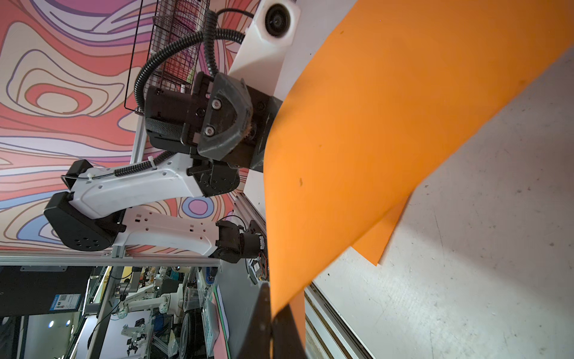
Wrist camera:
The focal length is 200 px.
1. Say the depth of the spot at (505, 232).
0.191 m
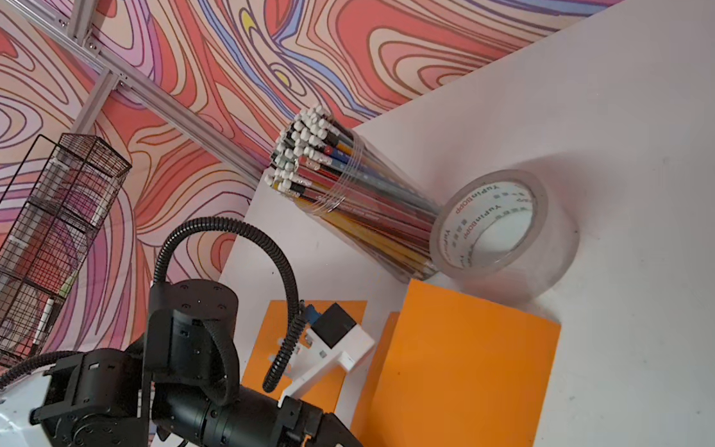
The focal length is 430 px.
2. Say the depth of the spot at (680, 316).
0.327 m
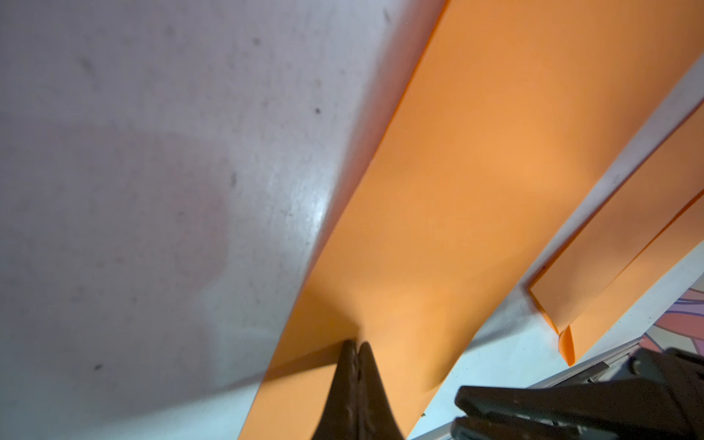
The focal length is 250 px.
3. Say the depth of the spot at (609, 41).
0.072 m
